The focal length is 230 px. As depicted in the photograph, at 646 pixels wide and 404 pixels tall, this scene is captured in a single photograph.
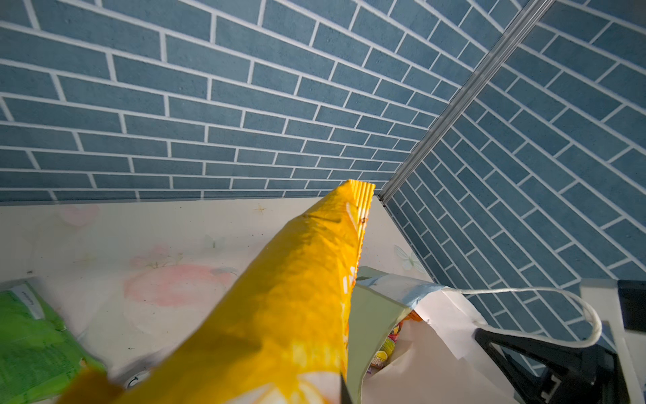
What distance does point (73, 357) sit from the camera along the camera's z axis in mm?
278

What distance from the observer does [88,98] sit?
12.41 inches

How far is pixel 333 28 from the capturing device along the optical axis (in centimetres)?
37.2

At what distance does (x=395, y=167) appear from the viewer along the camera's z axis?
0.775 meters

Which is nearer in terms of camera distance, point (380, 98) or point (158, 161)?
point (158, 161)

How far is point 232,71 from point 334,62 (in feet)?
0.599

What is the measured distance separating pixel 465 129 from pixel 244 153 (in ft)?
1.995

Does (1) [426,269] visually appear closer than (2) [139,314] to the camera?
No

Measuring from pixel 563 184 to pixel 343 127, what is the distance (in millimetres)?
493

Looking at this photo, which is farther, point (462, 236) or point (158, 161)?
point (462, 236)

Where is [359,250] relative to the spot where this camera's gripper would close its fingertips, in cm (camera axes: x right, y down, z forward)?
(2.0, -3.8, 0.4)

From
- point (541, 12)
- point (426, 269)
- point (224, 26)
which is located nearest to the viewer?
point (224, 26)

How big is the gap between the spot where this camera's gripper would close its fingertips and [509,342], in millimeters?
258

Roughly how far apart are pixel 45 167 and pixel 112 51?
0.715ft

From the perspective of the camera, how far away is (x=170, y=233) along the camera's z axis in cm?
44.0

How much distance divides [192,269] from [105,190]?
21.8 centimetres

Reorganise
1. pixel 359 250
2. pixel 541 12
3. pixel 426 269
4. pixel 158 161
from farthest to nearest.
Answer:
pixel 426 269 → pixel 541 12 → pixel 158 161 → pixel 359 250

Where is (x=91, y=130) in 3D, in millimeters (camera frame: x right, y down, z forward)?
(-340, -129, 345)

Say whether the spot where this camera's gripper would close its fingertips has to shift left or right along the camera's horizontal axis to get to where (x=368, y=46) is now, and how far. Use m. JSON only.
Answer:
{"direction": "right", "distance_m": 0.101}

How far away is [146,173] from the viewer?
43.0 centimetres

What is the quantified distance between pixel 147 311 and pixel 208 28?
400mm

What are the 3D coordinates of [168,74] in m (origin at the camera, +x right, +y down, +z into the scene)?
(-0.212, -0.199, 0.330)

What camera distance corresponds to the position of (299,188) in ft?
2.118

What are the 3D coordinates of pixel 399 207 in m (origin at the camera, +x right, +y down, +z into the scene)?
(0.315, -0.042, 0.837)

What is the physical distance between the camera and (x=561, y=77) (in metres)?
0.482

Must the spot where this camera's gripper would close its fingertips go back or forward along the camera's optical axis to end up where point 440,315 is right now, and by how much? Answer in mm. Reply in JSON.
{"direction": "forward", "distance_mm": 167}

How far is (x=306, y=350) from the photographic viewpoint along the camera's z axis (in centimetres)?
5.6
